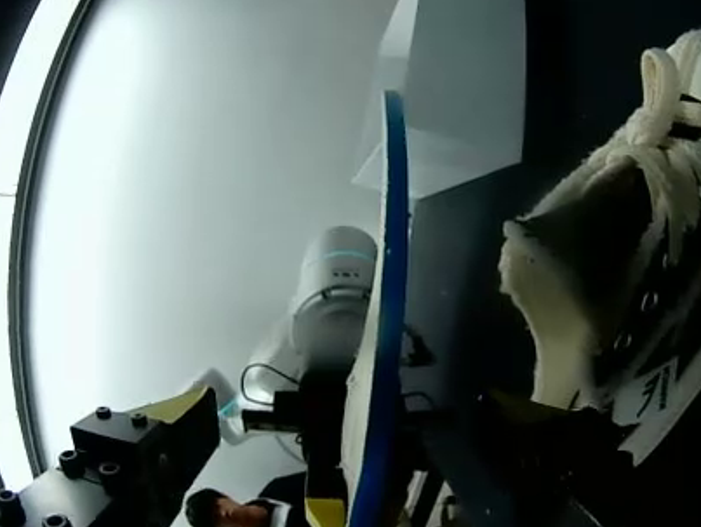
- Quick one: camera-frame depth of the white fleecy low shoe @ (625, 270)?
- 101 millimetres
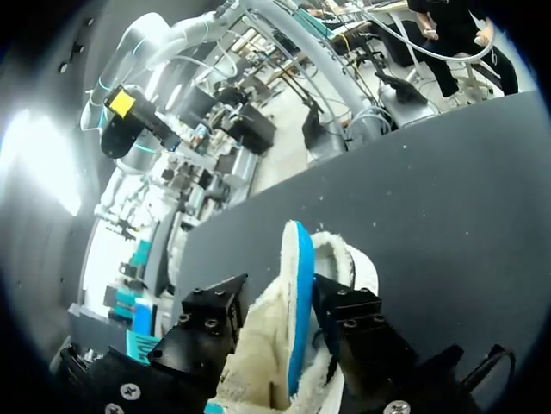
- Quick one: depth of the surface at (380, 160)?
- 189 millimetres
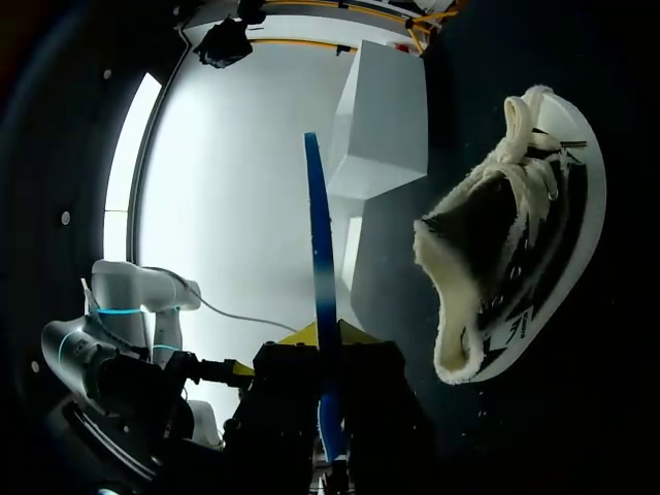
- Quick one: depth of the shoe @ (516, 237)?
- 79 millimetres
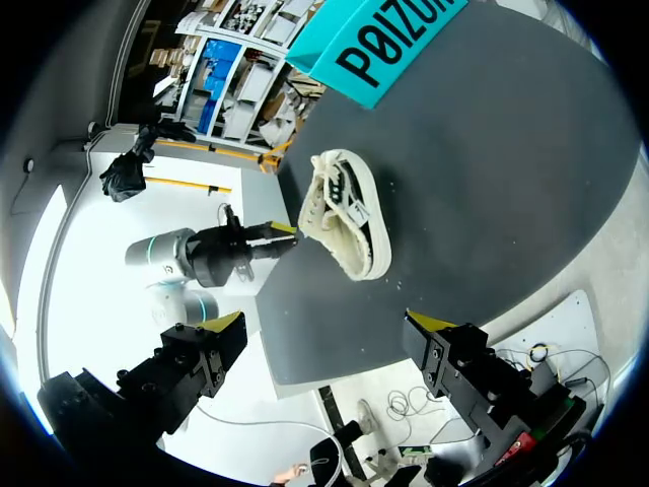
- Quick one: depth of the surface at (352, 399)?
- 1318 millimetres
